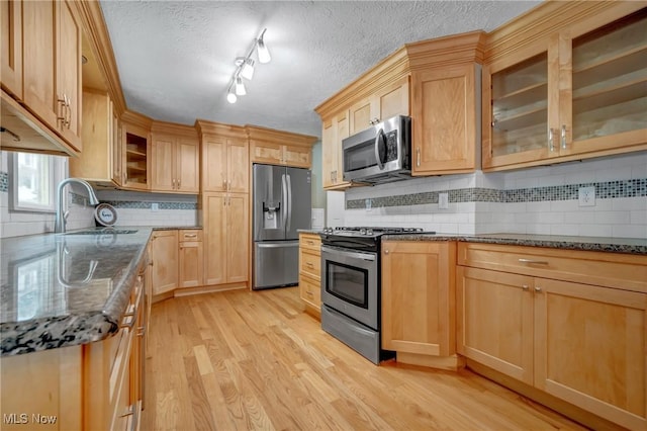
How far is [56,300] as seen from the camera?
1.51 ft

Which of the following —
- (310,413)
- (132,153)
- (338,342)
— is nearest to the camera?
(310,413)

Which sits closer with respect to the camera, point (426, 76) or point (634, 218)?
point (634, 218)

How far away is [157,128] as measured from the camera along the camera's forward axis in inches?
149

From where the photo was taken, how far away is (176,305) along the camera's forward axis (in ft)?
11.2

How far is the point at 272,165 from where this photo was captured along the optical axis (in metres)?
4.21

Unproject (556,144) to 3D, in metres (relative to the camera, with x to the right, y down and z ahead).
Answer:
(1.42, -0.43, 1.79)

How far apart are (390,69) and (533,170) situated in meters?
1.33

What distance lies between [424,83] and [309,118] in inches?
69.4

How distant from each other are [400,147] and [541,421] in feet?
5.88

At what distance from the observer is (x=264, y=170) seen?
4.14 metres

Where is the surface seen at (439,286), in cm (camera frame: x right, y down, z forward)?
(75, 46, 192)

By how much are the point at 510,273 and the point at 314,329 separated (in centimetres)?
165

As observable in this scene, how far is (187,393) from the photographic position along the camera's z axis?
169 cm

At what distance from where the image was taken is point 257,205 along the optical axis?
13.5 ft

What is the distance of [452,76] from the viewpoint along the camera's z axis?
2.18m

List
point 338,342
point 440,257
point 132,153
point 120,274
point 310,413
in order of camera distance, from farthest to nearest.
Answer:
point 132,153, point 338,342, point 440,257, point 310,413, point 120,274

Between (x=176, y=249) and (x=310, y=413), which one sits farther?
(x=176, y=249)

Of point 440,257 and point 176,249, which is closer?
point 440,257

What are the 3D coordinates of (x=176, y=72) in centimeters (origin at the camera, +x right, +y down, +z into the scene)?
(-126, -123, 253)

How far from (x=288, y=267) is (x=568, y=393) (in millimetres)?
3267

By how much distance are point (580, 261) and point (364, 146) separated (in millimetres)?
1653

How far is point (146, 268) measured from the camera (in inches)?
66.7
